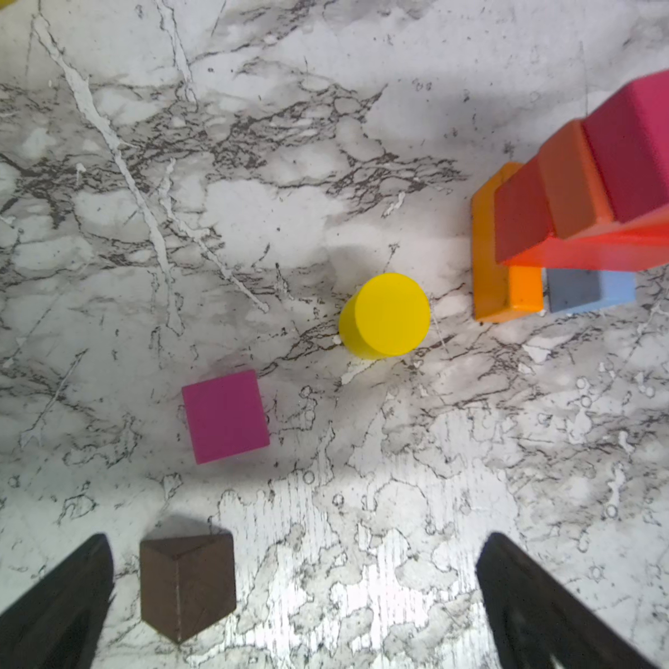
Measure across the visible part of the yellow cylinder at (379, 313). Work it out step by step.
Real span ≈ 2.9 cm
Edges: (358, 292), (415, 348)
Span in pixels = √((415 - 358)² + (348 - 292)²) = 80 px
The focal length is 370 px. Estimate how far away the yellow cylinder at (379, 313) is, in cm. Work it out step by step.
Distance from the camera = focal length × real span / span in pixels = 370 × 2.9 / 80 = 13.4 cm
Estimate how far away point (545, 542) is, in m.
0.168
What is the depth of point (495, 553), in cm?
8.6
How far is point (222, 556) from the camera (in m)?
0.154
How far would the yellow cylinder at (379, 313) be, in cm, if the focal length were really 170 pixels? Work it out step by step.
Distance from the camera = focal length × real span / span in pixels = 170 × 2.9 / 80 = 6.2 cm
